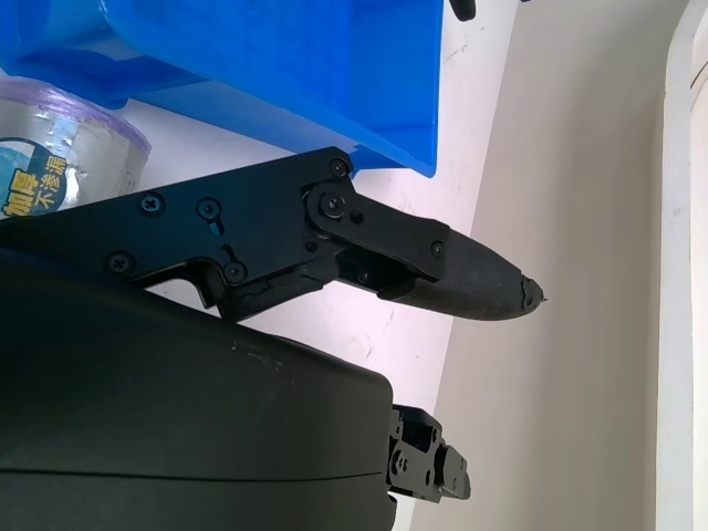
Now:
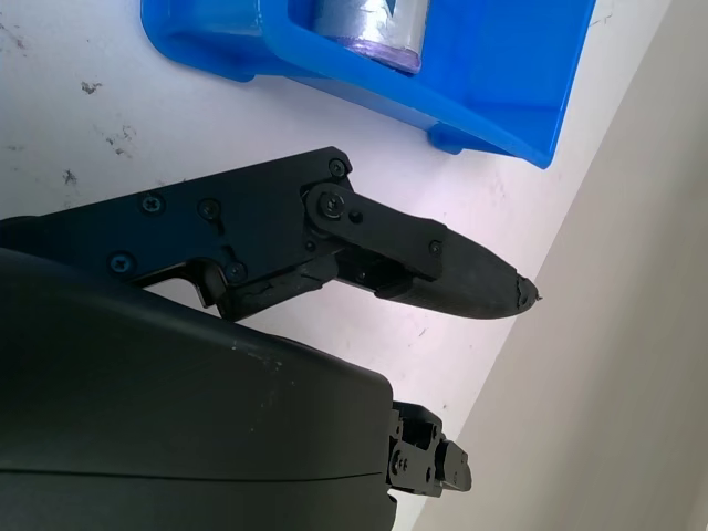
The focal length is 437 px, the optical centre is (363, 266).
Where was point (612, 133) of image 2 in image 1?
[495, 142]
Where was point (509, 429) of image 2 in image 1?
[471, 428]
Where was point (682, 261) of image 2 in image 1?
[577, 240]
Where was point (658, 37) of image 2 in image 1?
[511, 58]
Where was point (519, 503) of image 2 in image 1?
[496, 496]
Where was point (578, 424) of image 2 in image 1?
[529, 406]
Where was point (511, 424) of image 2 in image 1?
[471, 422]
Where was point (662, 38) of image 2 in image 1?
[514, 58]
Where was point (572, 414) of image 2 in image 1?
[522, 398]
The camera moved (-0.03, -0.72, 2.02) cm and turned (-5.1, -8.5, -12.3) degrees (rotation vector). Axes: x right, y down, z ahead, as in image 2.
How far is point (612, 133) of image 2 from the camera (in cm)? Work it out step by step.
In image 1: (495, 142)
Lens distortion: small
Corrected for the turn = (495, 142) rotated by (5.1, 8.5, 12.3) degrees = (605, 131)
Disparity in x = 605 - 612 = -7 px, too small to triangulate
Depth by eye ~ 57.2 cm
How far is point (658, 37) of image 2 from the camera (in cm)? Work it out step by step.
In image 1: (511, 58)
Lens distortion: small
Corrected for the turn = (511, 58) rotated by (5.1, 8.5, 12.3) degrees = (648, 39)
Disparity in x = 648 - 658 = -10 px
Pixels from centre = 648 - 363 = 285 px
Depth = (focal length * move right - pixels from centre * move ahead) / disparity = (437 * (-0.03) - 285 * 2.02) / (-10) = (-13.11 - 575.7) / (-10) = -588.81 / (-10) = 58.9 cm
